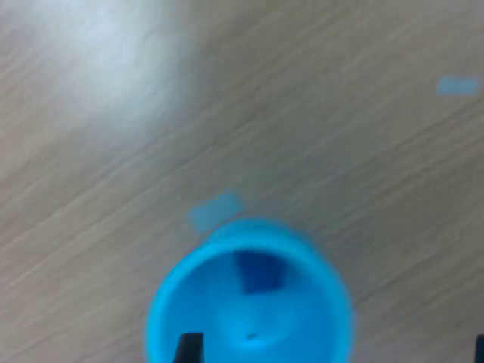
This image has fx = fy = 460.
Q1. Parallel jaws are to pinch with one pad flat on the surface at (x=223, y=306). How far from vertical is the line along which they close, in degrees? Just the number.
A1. 8

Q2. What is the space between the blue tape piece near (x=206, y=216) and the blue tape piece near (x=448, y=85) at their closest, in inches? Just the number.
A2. 5.3

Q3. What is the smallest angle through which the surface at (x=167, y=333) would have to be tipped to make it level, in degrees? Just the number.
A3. 81

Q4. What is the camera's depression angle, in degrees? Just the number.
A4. 80

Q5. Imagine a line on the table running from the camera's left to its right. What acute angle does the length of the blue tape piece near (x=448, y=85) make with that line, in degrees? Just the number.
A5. 3

